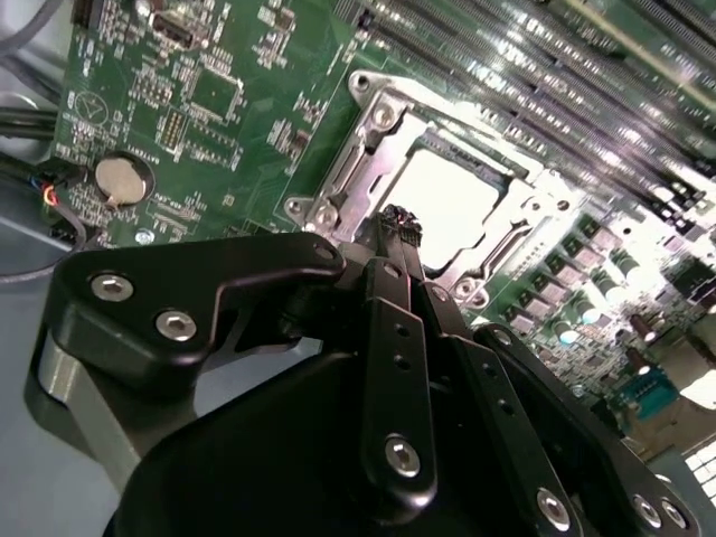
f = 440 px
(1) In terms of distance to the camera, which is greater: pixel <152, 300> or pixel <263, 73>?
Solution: Pixel <263, 73> is the more distant one.
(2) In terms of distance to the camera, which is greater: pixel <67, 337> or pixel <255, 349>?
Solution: Pixel <255, 349> is the more distant one.
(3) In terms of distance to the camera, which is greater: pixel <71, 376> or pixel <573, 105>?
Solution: Pixel <573, 105> is the more distant one.
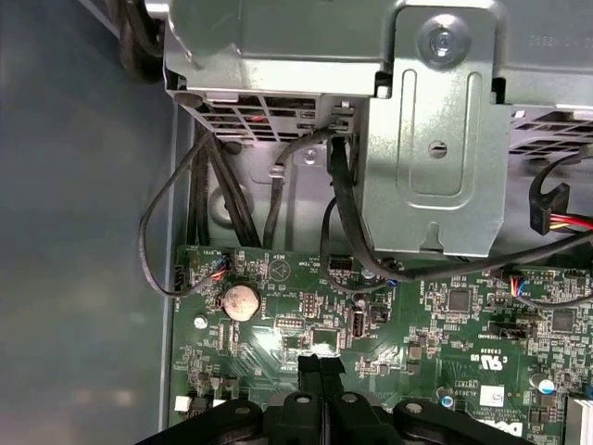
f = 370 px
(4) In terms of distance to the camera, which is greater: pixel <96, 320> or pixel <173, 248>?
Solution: Pixel <173, 248> is the more distant one.
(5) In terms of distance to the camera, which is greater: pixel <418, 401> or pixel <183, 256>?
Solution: Pixel <183, 256> is the more distant one.
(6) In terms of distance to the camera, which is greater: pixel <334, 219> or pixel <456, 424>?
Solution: Pixel <334, 219> is the more distant one.
